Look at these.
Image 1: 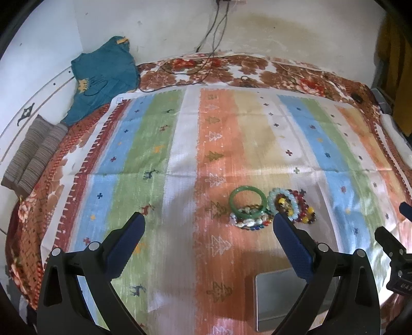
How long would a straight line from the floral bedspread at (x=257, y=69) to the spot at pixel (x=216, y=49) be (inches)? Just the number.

10.6

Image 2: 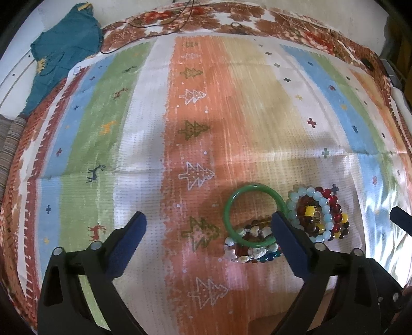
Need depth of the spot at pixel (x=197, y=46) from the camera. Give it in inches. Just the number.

11.8

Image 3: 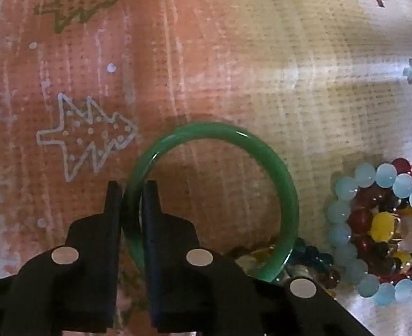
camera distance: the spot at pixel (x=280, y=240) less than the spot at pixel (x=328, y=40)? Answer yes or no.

Yes

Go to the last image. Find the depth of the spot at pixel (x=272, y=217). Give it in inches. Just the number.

5.8

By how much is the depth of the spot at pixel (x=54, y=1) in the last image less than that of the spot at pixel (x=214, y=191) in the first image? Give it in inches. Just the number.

7.2

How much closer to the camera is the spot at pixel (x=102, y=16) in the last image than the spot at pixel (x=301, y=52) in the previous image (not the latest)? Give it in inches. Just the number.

7.7

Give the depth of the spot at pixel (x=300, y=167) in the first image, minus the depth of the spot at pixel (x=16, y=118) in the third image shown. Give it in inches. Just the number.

8.4

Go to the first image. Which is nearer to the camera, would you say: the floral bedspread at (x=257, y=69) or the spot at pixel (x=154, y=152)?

spot at pixel (x=154, y=152)

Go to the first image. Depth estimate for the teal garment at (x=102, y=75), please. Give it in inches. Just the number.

22.3

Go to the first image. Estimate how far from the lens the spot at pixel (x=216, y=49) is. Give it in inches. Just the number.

27.6

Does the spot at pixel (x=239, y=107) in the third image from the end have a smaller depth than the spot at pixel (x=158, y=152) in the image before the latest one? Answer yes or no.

No

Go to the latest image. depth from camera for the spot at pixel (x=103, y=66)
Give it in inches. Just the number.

5.3

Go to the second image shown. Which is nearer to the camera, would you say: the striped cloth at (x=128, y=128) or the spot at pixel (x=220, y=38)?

striped cloth at (x=128, y=128)

